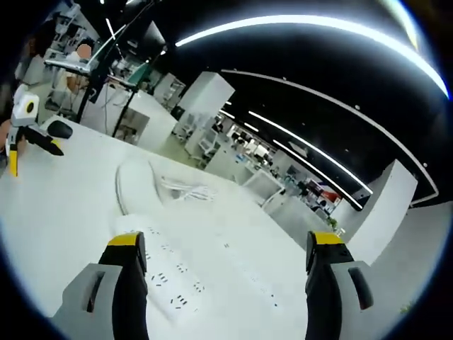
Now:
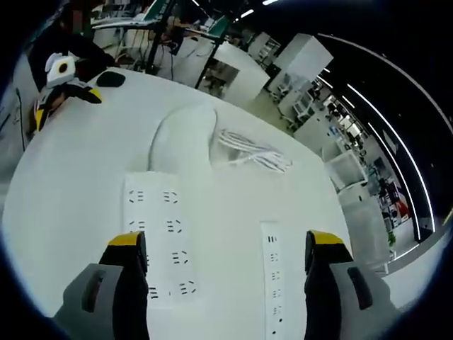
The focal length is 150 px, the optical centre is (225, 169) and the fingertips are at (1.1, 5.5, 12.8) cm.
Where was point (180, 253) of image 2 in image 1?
[180, 265]
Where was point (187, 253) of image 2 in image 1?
[184, 264]
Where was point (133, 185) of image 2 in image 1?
[122, 226]
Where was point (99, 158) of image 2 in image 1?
[77, 209]
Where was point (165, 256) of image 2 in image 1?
[171, 268]
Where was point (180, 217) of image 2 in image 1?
[167, 242]
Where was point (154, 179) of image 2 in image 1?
[135, 219]
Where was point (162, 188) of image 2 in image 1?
[144, 224]
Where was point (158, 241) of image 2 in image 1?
[161, 260]
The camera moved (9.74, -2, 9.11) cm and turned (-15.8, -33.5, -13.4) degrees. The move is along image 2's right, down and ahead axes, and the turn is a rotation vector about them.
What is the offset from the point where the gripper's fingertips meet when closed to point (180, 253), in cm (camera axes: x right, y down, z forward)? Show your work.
In image 1: (180, 265)
Lens distortion: too large to triangulate
Depth by eye ≈ 17.3 cm
Right of the camera ≈ -6.0 cm
Down from the camera ≈ 11.3 cm
From the fingertips = (right, down, depth) - fingertips = (-6.0, 11.3, 17.3) - (1.1, 5.5, 12.8) = (-7.1, 5.8, 4.5) cm
Would closing now pinch that exact spot? no
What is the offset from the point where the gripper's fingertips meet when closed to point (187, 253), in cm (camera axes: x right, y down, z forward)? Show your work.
In image 1: (184, 264)
Lens distortion: too large to triangulate
Depth by eye ≈ 17.9 cm
Right of the camera ≈ -5.3 cm
Down from the camera ≈ 11.6 cm
From the fingertips = (right, down, depth) - fingertips = (-5.3, 11.6, 17.9) - (1.1, 5.5, 12.8) = (-6.4, 6.1, 5.1) cm
Would closing now pinch that exact spot? no
